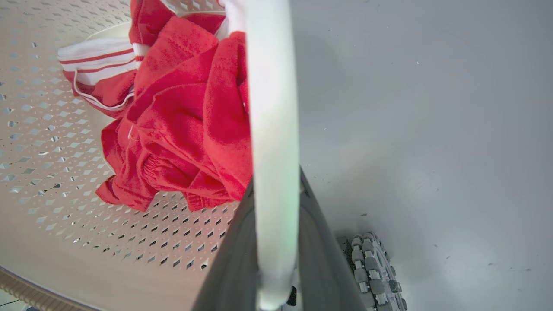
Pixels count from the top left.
depth of point <38, 40>
Answer in mm. 207
which one closer to camera, point <169, 178> or point <80, 105>? point <169, 178>
Please compare point <104, 34> and point <159, 19> and say which is nearer to the camera. point <159, 19>
Could you check if point <67, 56> is closer to the camera than 470 millimetres? (yes/no) yes
How far from the camera would you say point <107, 27> is in mm? 224
